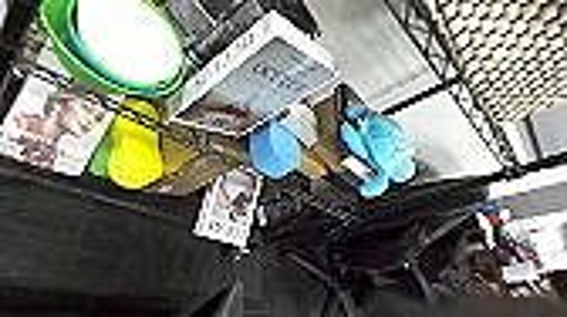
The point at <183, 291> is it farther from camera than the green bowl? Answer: Yes
